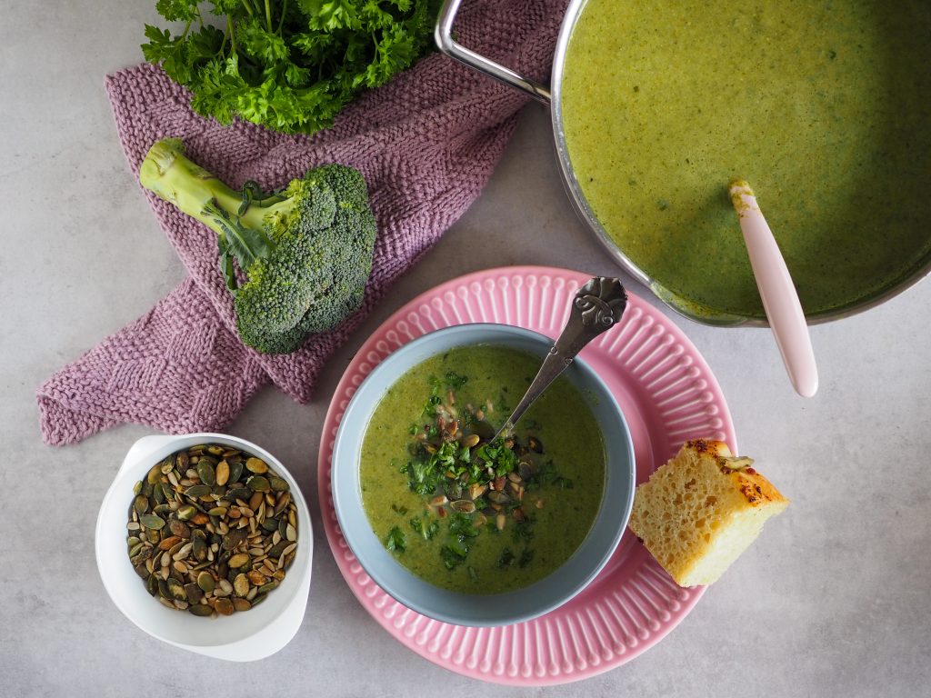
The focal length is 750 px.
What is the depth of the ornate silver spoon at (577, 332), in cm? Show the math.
Opposite edges: (627, 299), (495, 435)
True size across the line of sight ≈ 9.4 cm
Size in the image = √((627 - 495)² + (435 - 299)²) = 190 px
Depth = focal length · true size / size in the image = 750 · 9.4 / 190 = 37.1 cm
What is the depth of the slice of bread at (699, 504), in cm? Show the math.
Opposite edges: (649, 553), (751, 460)
True size across the line of sight ≈ 7.2 cm
Size in the image = √((751 - 649)² + (553 - 460)²) = 138 px
Depth = focal length · true size / size in the image = 750 · 7.2 / 138 = 39.1 cm
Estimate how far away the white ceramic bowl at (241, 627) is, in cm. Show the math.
Opposite edges: (206, 433), (206, 657)
True size across the line of sight ≈ 12.3 cm
Size in the image = 657 - 433 = 224 px
Depth = focal length · true size / size in the image = 750 · 12.3 / 224 = 41.2 cm
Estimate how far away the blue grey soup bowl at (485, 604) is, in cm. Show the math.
Opposite edges: (331, 475), (636, 475)
True size across the line of sight ≈ 15.7 cm
Size in the image = 636 - 331 = 305 px
Depth = focal length · true size / size in the image = 750 · 15.7 / 305 = 38.6 cm
